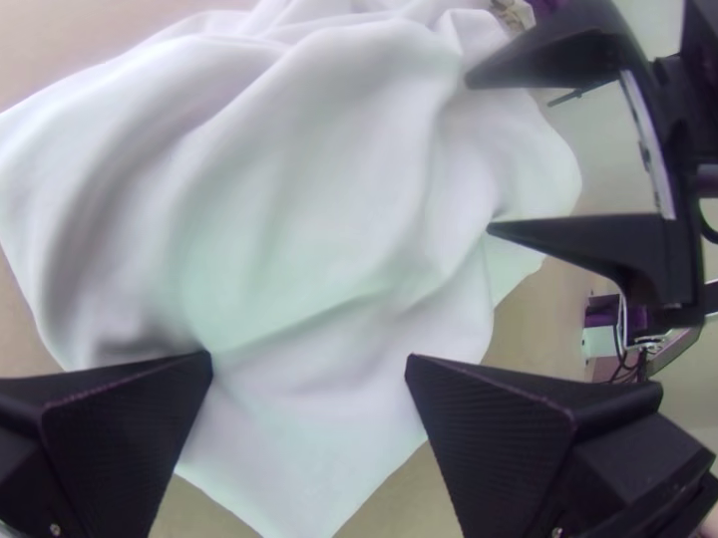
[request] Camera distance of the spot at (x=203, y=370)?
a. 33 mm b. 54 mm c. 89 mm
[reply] c
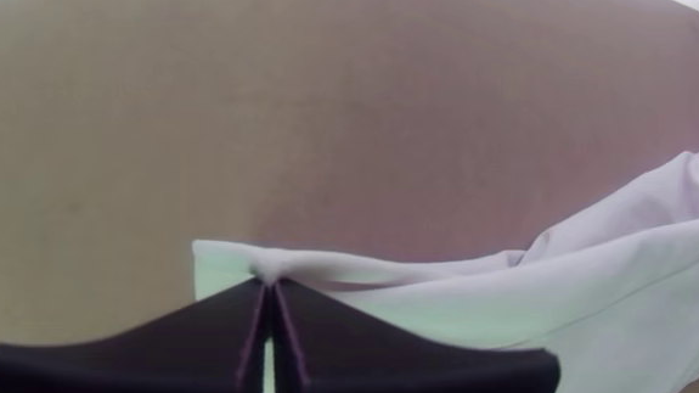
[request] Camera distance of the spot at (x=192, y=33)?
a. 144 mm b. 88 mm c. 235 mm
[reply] c
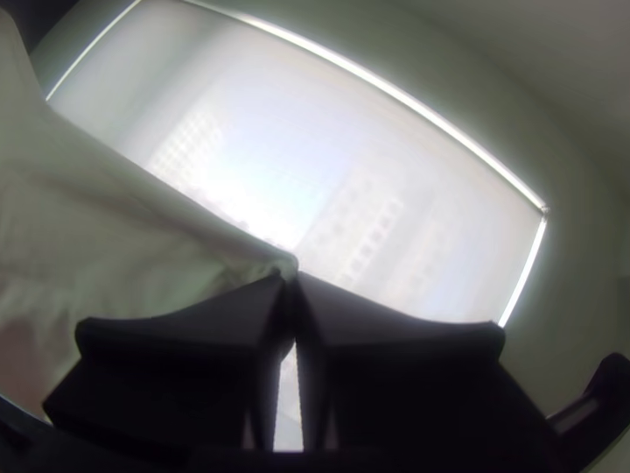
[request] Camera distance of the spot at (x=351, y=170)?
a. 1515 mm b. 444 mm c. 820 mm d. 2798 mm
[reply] c
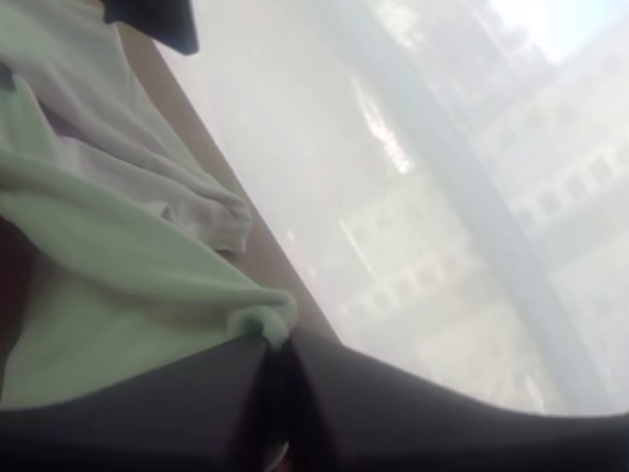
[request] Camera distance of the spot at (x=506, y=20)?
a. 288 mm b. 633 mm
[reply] b
